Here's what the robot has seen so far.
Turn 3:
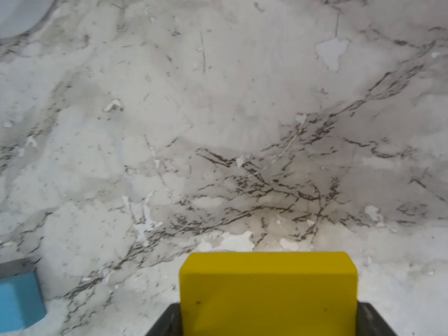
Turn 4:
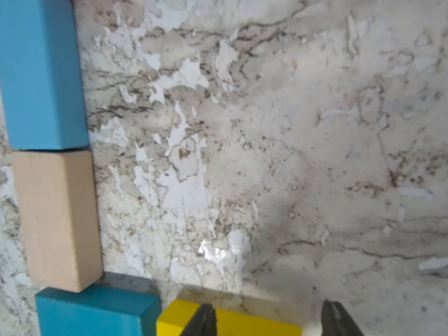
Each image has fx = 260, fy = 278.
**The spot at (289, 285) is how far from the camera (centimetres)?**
Around 10.5 centimeters

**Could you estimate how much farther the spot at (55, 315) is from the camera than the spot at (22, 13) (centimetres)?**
Around 2.1 centimeters

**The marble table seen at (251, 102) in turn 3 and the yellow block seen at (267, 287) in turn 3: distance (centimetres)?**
Around 9.0 centimeters

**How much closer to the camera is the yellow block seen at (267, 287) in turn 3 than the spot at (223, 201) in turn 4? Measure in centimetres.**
2.8 centimeters

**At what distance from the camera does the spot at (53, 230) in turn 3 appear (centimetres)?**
Around 18.3 centimeters

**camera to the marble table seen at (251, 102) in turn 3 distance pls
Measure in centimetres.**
Around 14.0 centimeters

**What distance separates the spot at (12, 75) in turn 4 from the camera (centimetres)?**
Around 12.1 centimeters

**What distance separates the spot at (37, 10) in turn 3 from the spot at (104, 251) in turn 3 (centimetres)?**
Around 13.6 centimeters

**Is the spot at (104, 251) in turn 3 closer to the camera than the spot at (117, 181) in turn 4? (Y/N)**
N

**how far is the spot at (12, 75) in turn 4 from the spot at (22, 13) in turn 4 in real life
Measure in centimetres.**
Around 2.3 centimeters

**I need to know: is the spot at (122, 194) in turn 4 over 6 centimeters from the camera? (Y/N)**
Y

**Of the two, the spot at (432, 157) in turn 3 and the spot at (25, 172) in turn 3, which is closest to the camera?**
The spot at (432, 157) in turn 3

